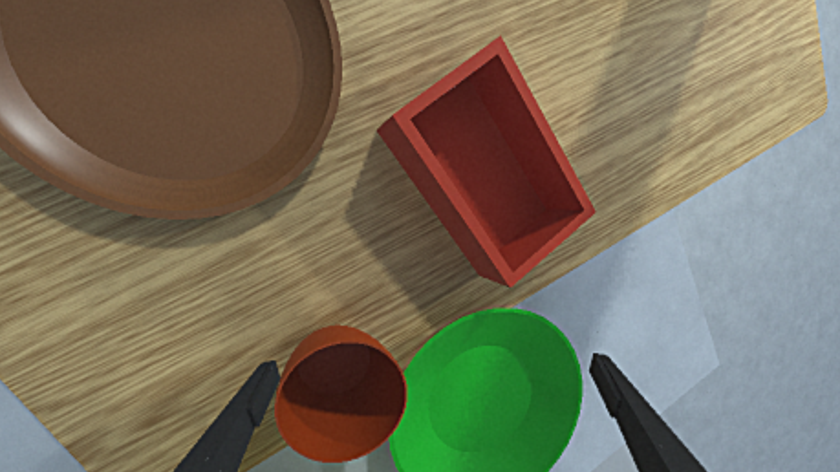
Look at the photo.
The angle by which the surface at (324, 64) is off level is 37 deg.
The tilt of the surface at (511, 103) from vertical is 0 deg.
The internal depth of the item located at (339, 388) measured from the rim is 58mm.
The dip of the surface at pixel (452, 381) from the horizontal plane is 0 deg.
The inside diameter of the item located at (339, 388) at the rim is 62mm.
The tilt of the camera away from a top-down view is 17 deg.
